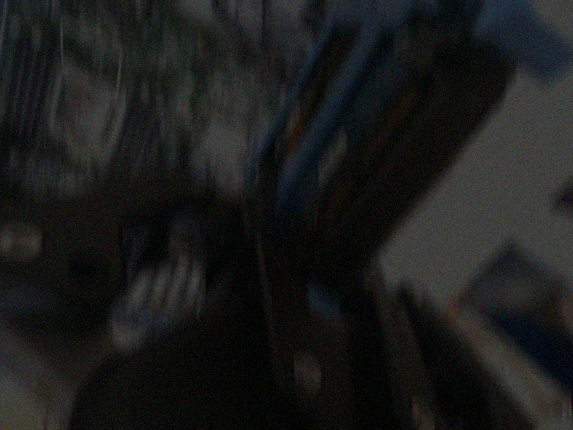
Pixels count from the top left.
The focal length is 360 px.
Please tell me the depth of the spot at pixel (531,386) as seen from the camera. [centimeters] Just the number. 81.5
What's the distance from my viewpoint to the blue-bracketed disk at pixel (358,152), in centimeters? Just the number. 10.0
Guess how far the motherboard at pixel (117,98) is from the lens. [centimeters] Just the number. 41.1
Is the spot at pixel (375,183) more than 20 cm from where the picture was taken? no
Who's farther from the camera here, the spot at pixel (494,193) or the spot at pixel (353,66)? spot at pixel (494,193)
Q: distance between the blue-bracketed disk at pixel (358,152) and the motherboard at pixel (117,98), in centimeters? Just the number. 39.5
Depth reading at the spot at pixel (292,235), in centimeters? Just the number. 11.4
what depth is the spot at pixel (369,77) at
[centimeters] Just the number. 10.9
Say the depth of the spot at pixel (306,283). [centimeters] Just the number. 11.3
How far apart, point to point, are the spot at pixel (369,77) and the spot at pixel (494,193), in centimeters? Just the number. 48.6
